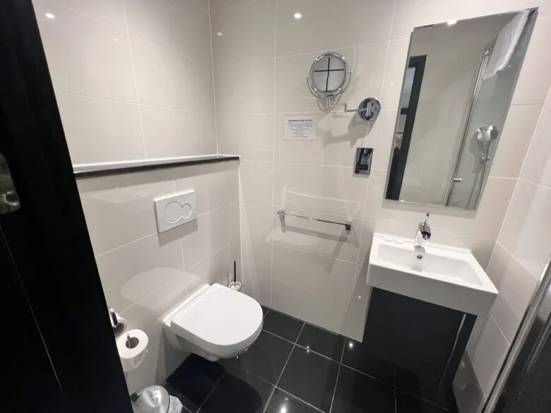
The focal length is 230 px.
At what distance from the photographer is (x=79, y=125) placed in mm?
950

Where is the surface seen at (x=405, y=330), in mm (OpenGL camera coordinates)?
(690, -654, -1197)

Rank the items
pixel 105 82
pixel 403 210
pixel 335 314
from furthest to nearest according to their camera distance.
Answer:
pixel 335 314 → pixel 403 210 → pixel 105 82

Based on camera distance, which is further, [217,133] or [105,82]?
[217,133]

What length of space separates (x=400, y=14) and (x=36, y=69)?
140 cm

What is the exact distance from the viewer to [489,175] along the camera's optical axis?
43.4 inches

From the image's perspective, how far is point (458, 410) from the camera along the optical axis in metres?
1.25

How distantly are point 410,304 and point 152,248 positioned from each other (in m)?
1.33

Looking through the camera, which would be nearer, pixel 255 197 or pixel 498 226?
pixel 498 226

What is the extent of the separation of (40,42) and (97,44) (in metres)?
0.88

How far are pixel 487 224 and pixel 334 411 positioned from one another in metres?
1.29

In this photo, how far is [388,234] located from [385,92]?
2.59 ft

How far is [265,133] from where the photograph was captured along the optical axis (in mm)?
1511

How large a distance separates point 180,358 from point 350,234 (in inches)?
53.9

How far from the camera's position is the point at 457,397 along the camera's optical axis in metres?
1.29

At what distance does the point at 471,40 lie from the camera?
1.03 metres

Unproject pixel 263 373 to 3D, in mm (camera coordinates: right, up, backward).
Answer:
(-78, -1062, -1436)

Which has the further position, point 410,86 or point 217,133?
point 217,133

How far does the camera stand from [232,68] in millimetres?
1495

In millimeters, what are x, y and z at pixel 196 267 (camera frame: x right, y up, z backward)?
(-502, -388, -1429)

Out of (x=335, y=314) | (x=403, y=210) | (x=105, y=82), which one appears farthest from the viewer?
(x=335, y=314)

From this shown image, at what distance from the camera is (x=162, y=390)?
46.7 inches

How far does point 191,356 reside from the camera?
1.55 m
